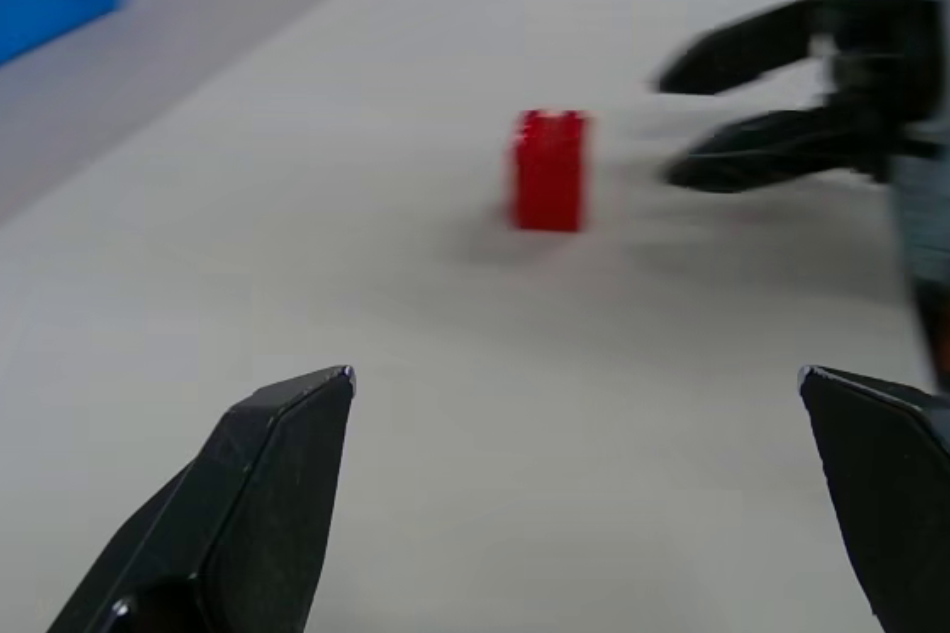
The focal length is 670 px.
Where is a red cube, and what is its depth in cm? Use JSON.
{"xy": [552, 167], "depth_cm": 25.9}
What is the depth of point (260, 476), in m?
0.069
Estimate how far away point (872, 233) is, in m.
0.264
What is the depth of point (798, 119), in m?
0.258
